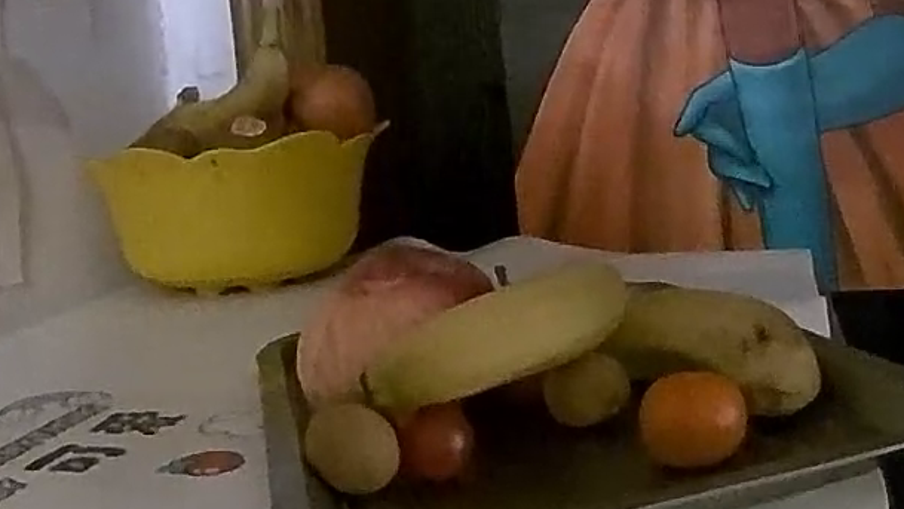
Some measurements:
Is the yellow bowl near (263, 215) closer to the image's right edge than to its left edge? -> no
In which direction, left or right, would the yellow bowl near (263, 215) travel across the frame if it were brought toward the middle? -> right
